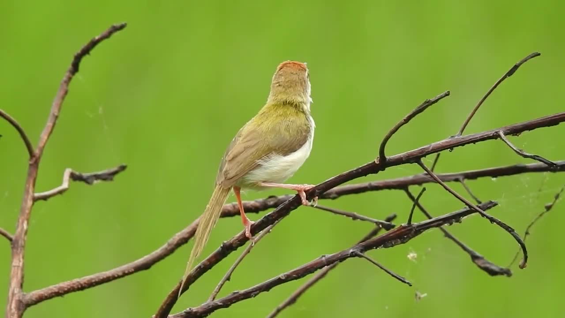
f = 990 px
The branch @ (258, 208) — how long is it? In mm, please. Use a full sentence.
The true length of the branch @ (258, 208), not its pixel size, is 250 mm.
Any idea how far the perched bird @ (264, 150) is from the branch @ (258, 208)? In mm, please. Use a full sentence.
Going straight from the perched bird @ (264, 150) to the branch @ (258, 208) covers 29 mm.
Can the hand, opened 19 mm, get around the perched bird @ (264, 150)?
no
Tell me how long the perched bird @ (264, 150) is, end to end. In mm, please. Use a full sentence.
Lengthwise, the perched bird @ (264, 150) comes in at around 129 mm.
